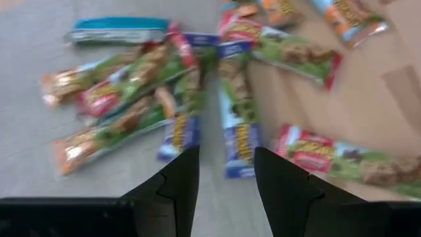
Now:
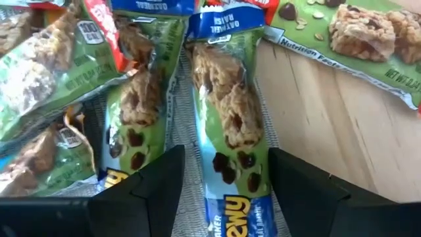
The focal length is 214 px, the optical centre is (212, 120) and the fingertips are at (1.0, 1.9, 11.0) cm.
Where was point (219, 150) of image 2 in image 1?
[232, 103]
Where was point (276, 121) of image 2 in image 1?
[259, 92]
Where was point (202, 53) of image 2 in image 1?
[223, 61]
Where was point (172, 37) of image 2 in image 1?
[209, 55]
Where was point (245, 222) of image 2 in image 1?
[247, 136]
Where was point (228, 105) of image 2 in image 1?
[236, 82]
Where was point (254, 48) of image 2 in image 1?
[247, 59]
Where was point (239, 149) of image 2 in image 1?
[242, 101]
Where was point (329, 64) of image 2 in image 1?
[281, 67]
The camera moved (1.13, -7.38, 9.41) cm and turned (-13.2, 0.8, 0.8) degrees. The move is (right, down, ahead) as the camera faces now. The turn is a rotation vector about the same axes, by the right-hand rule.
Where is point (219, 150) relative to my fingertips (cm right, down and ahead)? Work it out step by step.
In image 1: (232, 103)
Lens distortion: small
Without the rotation = (232, 103) rotated by (13.2, -0.8, -0.8) degrees = (229, 51)
Parallax in y = 51 - 150 = -99 px
Pixels from centre = 51 - 120 = -69 px
Depth = (focal length * move down - pixels from centre * move ahead) / parallax = (214 * (-7.38) - (-69) * 9.41) / (-99) = (-1579.32 - (-649.29)) / (-99) = -930.03 / (-99) = 9.4 cm
Right of the camera = (x - centre x) * depth / focal length = (219 - 212) * 9.4 / 214 = 0.3 cm
Down from the camera = (y - centre y) * depth / focal length = (150 - 120) * 9.4 / 214 = 1.3 cm
From the fingertips = (right, down, depth) - fingertips = (0.3, 1.3, 9.4) - (1.0, 1.9, 11.0) = (-0.7, -0.6, -1.6) cm
Is that point where the fingertips would close? maybe
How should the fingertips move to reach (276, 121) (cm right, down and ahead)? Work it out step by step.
In image 1: (259, 92)
Lens distortion: small
Without the rotation = (259, 92) rotated by (13.2, -0.8, -0.8) degrees = (258, 39)
Parallax in y = 39 - 121 = -82 px
Pixels from centre = 39 - 120 = -81 px
Depth = (focal length * move down - pixels from centre * move ahead) / parallax = (214 * (-7.38) - (-81) * 9.41) / (-82) = (-1579.32 - (-762.21)) / (-82) = -817.11 / (-82) = 10.0 cm
Right of the camera = (x - centre x) * depth / focal length = (276 - 212) * 10.0 / 214 = 3.0 cm
Down from the camera = (y - centre y) * depth / focal length = (121 - 120) * 10.0 / 214 = 0.0 cm
From the fingertips = (right, down, depth) - fingertips = (3.0, 0.0, 10.0) - (1.0, 1.9, 11.0) = (2.0, -1.9, -1.0) cm
Is that point where the fingertips would close? no
